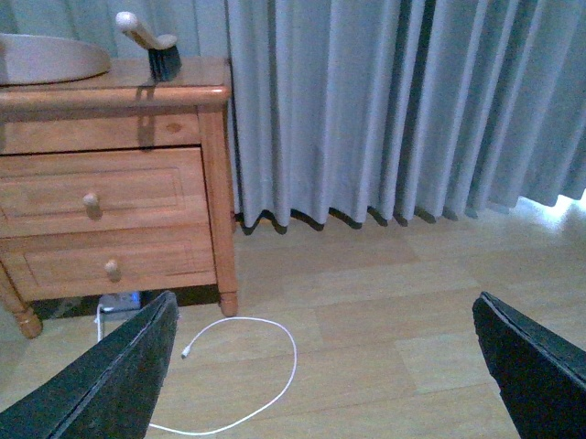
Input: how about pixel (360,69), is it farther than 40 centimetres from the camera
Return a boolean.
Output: True
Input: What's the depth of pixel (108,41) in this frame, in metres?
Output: Around 0.807 metres.
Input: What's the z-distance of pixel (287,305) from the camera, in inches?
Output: Around 36.4 inches.
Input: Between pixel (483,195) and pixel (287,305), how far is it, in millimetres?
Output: Around 681 millimetres.
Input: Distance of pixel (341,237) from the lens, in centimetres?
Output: Around 118.9 centimetres.
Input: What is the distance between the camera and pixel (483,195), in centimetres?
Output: Around 109.2 centimetres.
